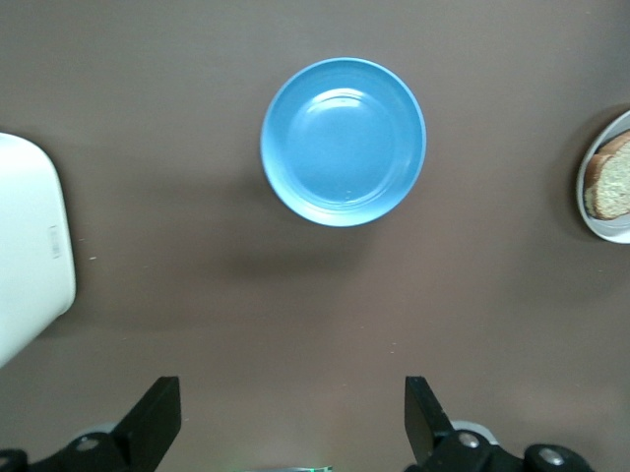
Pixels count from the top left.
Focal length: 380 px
<question>To point the jaws dead-on at the blue plate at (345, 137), how much should they move horizontally and vertically in the gripper's own frame in millimetres?</question>
<answer>42 to the right, 162 up</answer>
<question>In gripper-forward terms, how far away is the blue plate from the tips in millimetres? Digits only.</question>
<answer>322</answer>
